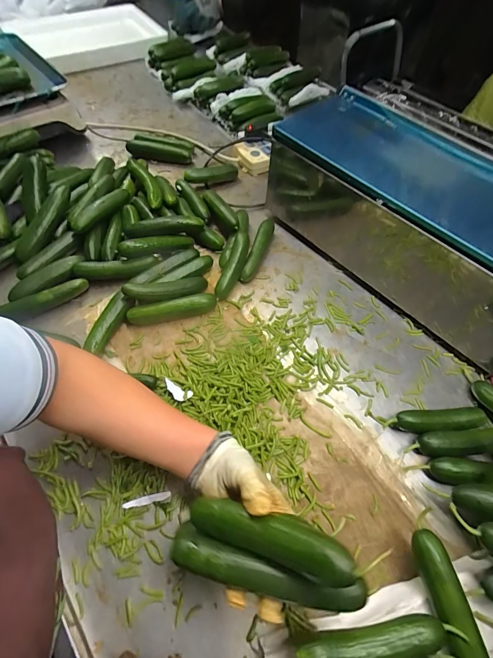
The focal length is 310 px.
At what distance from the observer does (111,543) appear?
0.351 m

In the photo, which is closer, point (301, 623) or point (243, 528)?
point (243, 528)

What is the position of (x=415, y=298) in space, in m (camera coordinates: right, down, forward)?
(0.302, -0.054, 0.555)

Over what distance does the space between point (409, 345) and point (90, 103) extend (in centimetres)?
99.5

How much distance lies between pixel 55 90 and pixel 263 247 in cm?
58.3

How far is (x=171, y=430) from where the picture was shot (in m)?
0.337

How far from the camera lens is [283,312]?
52.3 centimetres

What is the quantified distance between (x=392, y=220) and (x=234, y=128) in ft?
1.488

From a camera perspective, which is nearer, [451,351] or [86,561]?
[86,561]

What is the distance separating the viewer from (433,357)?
1.609ft

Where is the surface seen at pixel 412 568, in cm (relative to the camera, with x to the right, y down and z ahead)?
(18.8, 27.1, 35.2)

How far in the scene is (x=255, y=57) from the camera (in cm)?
85.2

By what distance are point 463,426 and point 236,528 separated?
33.8 cm

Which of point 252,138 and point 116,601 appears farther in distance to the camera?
point 252,138

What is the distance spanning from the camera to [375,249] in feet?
1.965

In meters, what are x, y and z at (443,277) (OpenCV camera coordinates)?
(0.368, -0.096, 0.581)

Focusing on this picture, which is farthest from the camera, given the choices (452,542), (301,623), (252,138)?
(252,138)

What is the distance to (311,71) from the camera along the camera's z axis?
80.9cm

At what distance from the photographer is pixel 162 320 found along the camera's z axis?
0.497 metres

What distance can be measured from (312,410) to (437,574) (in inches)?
8.15

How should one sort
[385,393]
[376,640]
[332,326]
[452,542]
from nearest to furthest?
[376,640] → [452,542] → [385,393] → [332,326]

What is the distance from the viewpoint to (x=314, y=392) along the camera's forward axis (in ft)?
1.488

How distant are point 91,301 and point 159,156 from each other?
39.3 centimetres
